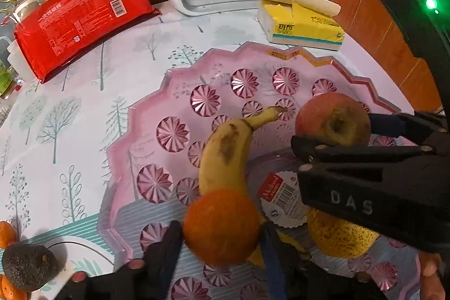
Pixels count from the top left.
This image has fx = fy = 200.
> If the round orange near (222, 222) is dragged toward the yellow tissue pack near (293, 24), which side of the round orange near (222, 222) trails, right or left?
left
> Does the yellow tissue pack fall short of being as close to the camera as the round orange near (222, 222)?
yes
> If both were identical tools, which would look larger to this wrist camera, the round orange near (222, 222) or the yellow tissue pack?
the round orange
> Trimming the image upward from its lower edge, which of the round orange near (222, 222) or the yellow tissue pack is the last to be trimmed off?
the yellow tissue pack
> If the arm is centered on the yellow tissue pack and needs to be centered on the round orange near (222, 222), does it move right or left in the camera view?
left
